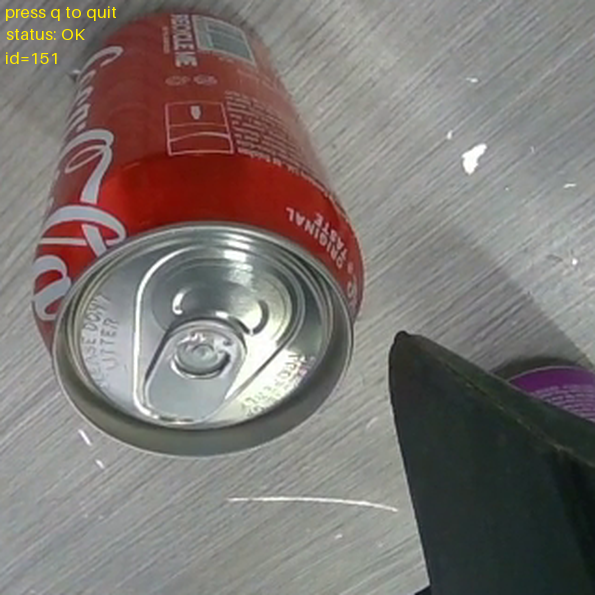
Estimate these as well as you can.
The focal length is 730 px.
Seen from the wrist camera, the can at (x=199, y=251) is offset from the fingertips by 0.004 m to the right.
